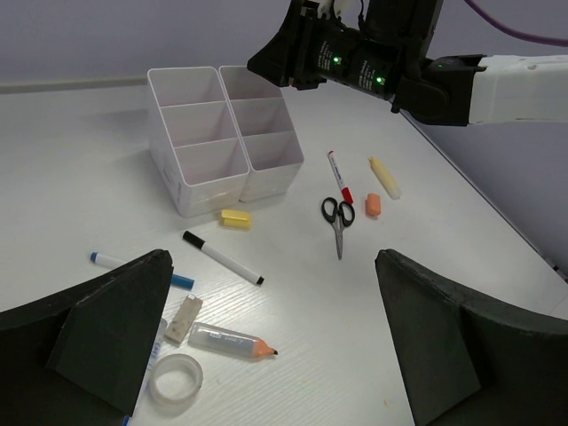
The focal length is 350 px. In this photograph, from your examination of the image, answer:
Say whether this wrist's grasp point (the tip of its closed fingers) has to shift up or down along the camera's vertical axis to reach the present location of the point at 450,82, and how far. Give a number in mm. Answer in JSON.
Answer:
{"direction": "up", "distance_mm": 150}

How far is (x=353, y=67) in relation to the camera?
0.378 metres

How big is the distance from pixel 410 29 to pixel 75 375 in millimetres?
362

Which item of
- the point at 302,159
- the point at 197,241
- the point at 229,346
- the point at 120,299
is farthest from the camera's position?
the point at 302,159

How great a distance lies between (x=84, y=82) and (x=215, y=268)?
0.412 m

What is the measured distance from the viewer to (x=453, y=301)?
8.7 centimetres

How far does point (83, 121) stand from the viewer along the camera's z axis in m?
0.522

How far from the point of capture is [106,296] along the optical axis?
0.097 m

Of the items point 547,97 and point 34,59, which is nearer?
point 547,97

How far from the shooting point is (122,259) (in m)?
0.416

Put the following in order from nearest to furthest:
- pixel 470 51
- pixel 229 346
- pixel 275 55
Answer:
1. pixel 229 346
2. pixel 275 55
3. pixel 470 51

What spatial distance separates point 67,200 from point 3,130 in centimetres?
14.8

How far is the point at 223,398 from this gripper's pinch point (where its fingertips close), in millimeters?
281

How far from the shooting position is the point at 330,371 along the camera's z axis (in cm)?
41.7

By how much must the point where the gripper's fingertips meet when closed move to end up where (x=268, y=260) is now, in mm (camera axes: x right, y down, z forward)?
(-19, 42, 333)

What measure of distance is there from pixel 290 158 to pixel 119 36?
1.167 ft

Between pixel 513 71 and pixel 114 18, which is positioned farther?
pixel 114 18

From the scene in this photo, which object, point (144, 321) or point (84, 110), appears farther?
point (84, 110)

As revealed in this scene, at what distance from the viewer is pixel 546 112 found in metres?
0.323

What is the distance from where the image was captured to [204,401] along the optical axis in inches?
13.99

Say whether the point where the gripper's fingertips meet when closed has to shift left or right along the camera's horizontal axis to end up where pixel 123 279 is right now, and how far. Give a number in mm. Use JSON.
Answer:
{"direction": "left", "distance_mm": 45}

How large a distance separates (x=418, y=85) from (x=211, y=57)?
49.3 centimetres

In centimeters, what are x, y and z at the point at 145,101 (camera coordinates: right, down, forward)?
(-24.1, -20.0, 59.1)

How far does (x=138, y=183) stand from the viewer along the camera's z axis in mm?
487

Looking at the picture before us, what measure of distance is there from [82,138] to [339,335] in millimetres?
458

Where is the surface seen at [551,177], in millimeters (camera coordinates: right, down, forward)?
(534, -83, 693)

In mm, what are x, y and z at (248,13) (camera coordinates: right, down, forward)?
(-73, -396, 667)
